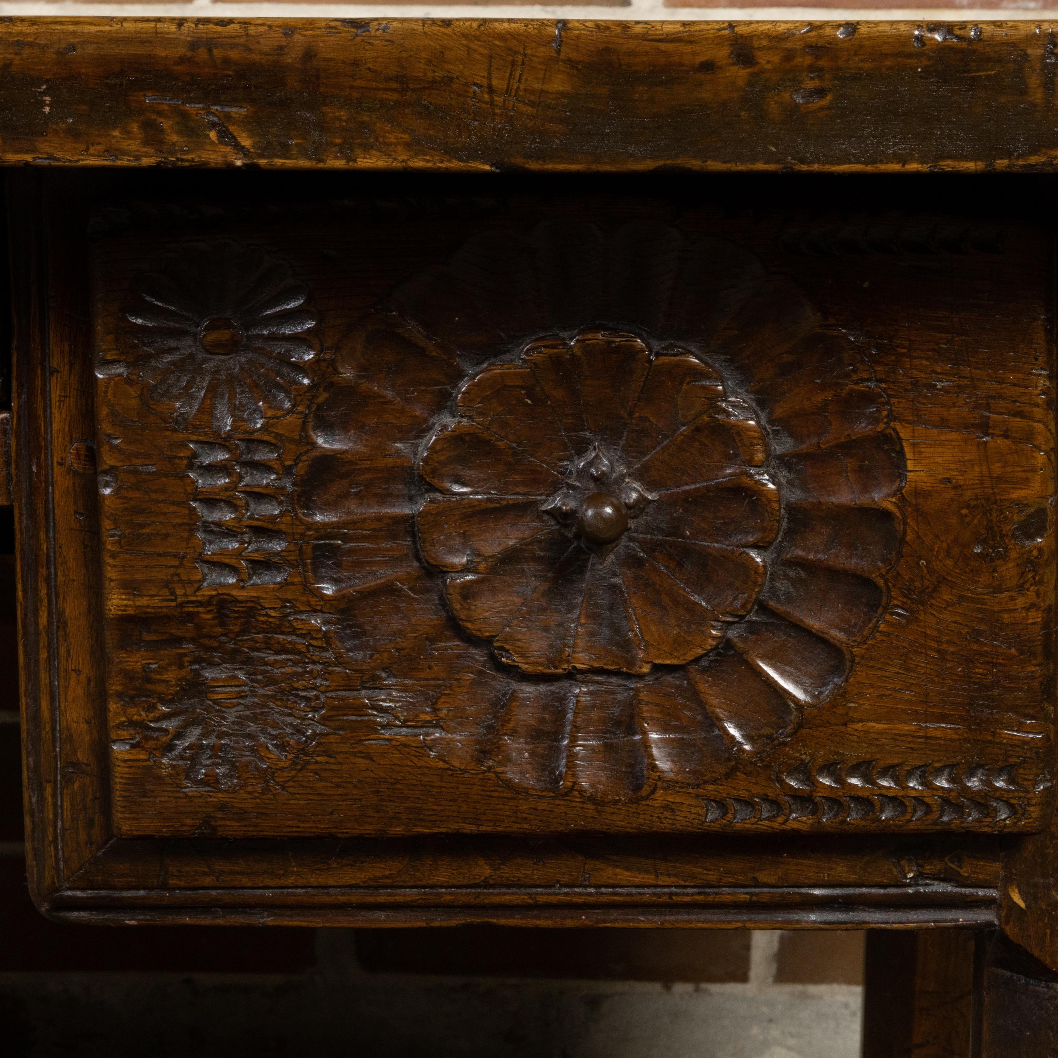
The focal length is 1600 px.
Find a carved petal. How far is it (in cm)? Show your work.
Location: (715, 514)
Endpoints: (636, 520), (777, 508)
Size in the image = sqrt((777 - 636)**2 + (520 - 508)**2) = 142 px
True size ~ 4.4 cm
Distance = focal length * true size / size in the image = 1600 * 4.4 / 142 = 49.6 cm
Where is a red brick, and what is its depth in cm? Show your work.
Location: (560, 954)
Endpoints: (357, 948), (746, 957)
Size in the image = sqrt((746 - 357)**2 + (957 - 948)**2) = 389 px
True size ~ 21.9 cm
Distance = focal length * true size / size in the image = 1600 * 21.9 / 389 = 90.1 cm
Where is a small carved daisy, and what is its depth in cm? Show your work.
Location: (223, 336)
Endpoints: (193, 247), (254, 429)
Size in the image = sqrt((254 - 193)**2 + (429 - 247)**2) = 192 px
True size ~ 5.9 cm
Distance = focal length * true size / size in the image = 1600 * 5.9 / 192 = 49.2 cm
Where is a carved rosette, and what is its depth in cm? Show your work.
Location: (601, 507)
Endpoints: (313, 439), (893, 562)
Size in the image = sqrt((893 - 313)**2 + (562 - 439)**2) = 593 px
True size ~ 18.5 cm
Distance = focal length * true size / size in the image = 1600 * 18.5 / 593 = 49.9 cm
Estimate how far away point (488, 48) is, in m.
0.447
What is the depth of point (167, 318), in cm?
49.1
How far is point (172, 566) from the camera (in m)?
0.496
